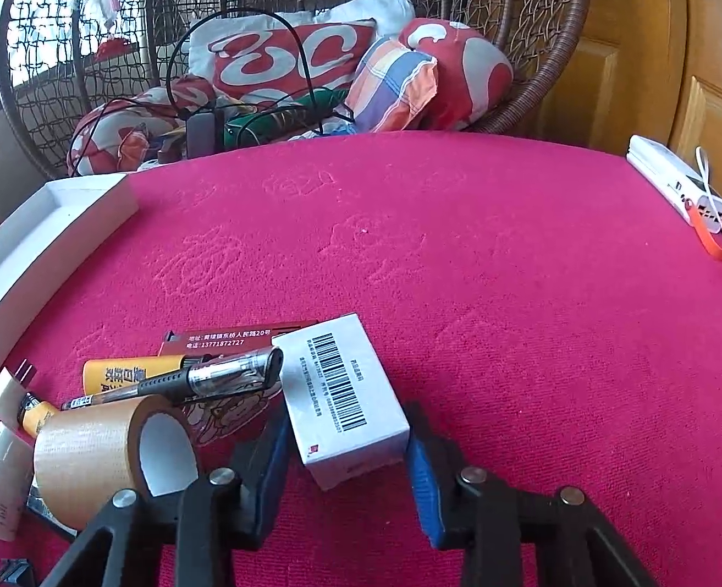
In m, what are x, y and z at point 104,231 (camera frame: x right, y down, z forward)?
(-0.231, -0.063, 0.241)

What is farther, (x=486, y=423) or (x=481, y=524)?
(x=486, y=423)

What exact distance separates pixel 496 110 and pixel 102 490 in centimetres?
44.6

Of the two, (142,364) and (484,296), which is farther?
(484,296)

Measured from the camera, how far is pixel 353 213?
226 millimetres

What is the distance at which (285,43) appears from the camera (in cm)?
59.8

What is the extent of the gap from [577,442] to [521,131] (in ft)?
1.20

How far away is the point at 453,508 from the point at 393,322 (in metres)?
0.10

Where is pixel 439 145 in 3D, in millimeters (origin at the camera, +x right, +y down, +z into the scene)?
(76, -145, 303)

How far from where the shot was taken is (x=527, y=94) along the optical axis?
0.31 m

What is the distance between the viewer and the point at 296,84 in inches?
24.24

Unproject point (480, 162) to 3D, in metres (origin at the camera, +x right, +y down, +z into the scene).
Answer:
(0.107, -0.119, 0.277)

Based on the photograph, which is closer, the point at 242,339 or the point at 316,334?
the point at 316,334

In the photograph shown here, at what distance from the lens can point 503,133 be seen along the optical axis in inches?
13.36

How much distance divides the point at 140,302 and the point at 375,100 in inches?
13.58

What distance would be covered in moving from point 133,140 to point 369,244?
44.2 cm

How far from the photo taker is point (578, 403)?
11.9 cm

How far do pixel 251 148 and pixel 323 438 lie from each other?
341 mm

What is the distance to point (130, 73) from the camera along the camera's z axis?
535 millimetres

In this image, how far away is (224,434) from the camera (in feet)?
0.39

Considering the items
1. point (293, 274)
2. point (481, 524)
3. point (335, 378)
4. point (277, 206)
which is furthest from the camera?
point (277, 206)

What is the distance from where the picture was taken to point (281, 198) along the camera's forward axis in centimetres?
25.0

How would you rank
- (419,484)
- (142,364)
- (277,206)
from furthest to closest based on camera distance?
(277,206)
(142,364)
(419,484)
